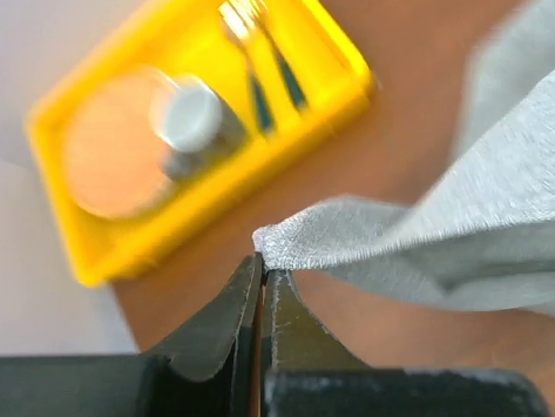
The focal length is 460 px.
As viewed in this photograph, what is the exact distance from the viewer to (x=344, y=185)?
0.468m

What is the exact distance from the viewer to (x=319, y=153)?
48.7 centimetres

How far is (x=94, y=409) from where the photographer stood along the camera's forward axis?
0.032 metres

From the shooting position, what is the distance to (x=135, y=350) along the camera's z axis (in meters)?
0.531

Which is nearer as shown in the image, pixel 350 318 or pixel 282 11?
pixel 350 318

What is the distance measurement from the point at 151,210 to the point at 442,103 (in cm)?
33.2

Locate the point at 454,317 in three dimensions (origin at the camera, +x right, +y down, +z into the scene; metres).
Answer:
(0.156, 0.096, 0.400)

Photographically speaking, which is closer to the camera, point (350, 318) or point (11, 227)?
point (350, 318)

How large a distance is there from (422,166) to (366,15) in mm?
190

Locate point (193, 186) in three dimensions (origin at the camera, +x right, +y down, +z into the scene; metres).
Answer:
(-0.091, -0.024, 0.497)

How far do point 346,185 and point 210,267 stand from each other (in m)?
0.176

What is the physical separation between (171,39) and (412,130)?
0.314 meters

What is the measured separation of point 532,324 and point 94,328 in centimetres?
46.1

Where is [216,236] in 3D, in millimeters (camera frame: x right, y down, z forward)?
(-68, 31, 518)

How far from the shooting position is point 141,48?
55.3 centimetres

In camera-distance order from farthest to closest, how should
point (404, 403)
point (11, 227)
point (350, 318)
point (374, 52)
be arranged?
1. point (11, 227)
2. point (374, 52)
3. point (350, 318)
4. point (404, 403)

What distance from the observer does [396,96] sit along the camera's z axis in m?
0.466

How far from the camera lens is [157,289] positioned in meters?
0.535

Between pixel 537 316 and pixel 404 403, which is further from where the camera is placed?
pixel 537 316

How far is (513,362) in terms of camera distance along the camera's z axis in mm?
374

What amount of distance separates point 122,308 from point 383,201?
0.330 m

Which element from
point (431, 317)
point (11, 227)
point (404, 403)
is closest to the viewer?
point (404, 403)

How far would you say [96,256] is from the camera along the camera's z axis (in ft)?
1.701
